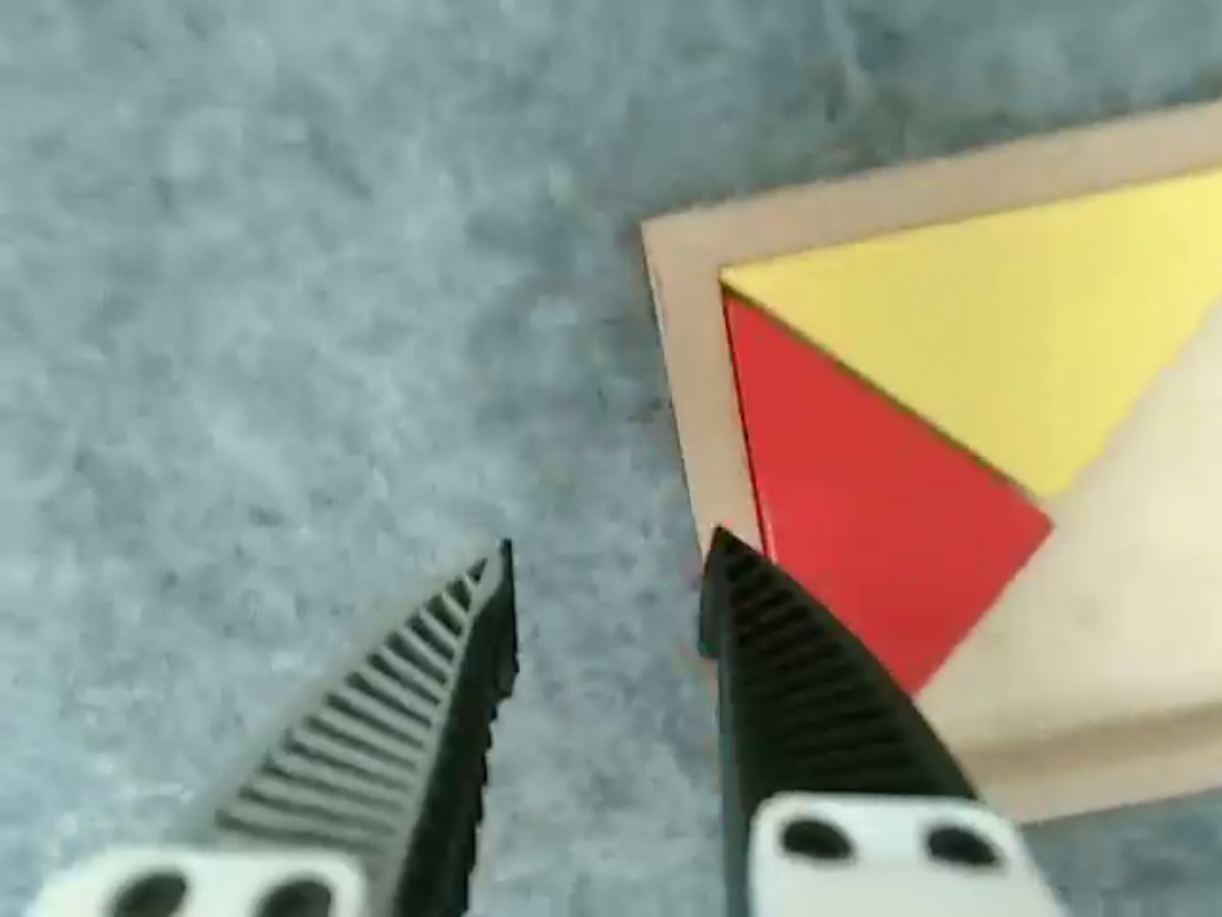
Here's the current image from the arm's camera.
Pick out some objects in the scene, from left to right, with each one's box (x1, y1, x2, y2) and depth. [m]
1. wooden puzzle tray: [643, 105, 1222, 820]; 0.142 m
2. yellow triangle puzzle piece: [722, 172, 1222, 497]; 0.141 m
3. red puzzle piece: [726, 294, 1050, 692]; 0.147 m

